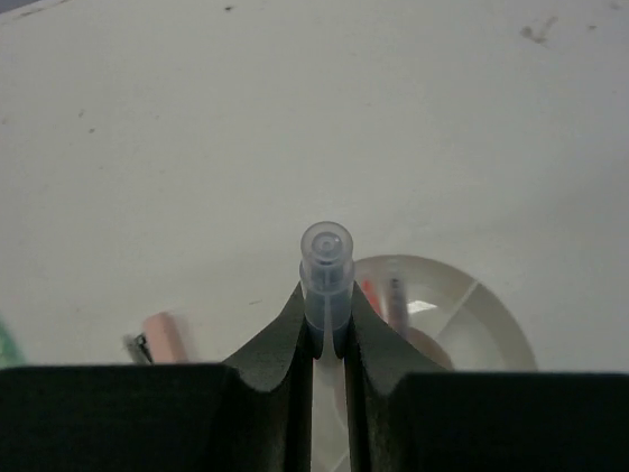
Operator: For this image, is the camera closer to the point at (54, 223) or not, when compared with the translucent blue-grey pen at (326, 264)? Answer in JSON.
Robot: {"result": false}
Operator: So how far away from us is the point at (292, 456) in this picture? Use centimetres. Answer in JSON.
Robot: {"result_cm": 7.8}
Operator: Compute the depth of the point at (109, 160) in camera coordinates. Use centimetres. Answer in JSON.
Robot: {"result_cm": 43.3}
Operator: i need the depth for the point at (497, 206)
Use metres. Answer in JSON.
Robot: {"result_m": 0.345}
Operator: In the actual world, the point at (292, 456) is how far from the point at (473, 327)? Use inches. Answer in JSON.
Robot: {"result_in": 7.0}
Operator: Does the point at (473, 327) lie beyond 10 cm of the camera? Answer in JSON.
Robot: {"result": true}
